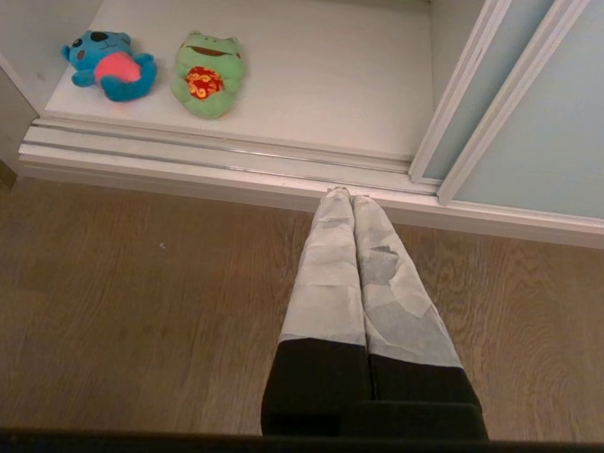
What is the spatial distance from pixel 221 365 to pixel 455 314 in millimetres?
410

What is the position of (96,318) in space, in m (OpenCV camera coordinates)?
(-0.342, 0.154, 0.679)

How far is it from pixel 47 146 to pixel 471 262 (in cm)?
81.1

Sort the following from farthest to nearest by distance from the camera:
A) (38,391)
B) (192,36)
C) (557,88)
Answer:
(192,36)
(38,391)
(557,88)

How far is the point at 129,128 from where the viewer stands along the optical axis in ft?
2.517

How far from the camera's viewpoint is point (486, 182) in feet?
2.134

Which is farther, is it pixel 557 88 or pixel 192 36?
pixel 192 36

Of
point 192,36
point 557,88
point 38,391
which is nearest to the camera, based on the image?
point 557,88

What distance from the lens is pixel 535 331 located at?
2.300 ft

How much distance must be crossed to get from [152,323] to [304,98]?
502 mm

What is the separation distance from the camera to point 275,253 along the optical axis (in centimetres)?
74.5

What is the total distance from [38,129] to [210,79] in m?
0.336

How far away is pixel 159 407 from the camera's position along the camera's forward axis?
0.624m

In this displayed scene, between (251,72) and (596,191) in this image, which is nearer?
(596,191)

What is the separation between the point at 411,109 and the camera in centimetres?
80.8

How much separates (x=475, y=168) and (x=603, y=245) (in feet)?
1.204

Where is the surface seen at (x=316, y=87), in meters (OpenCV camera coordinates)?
(0.030, -0.281, 0.819)

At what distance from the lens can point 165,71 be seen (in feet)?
2.677

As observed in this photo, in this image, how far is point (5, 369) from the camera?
25.16 inches

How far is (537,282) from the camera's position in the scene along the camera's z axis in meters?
0.741

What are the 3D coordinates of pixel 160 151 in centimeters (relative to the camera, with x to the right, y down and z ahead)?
(-25.9, -13.6, 75.0)

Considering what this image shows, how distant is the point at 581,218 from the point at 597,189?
0.093 m

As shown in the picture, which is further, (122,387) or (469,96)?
(122,387)
